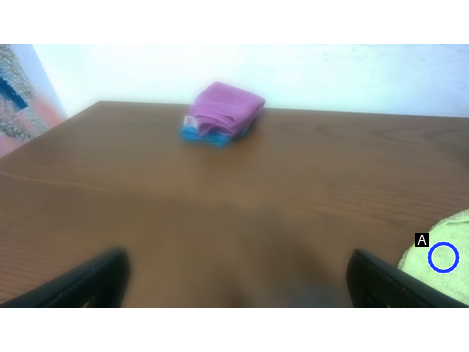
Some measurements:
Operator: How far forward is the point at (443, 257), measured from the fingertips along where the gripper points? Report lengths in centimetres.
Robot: 12.4 centimetres
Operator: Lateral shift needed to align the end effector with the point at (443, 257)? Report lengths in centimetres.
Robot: Right: 22.9 centimetres
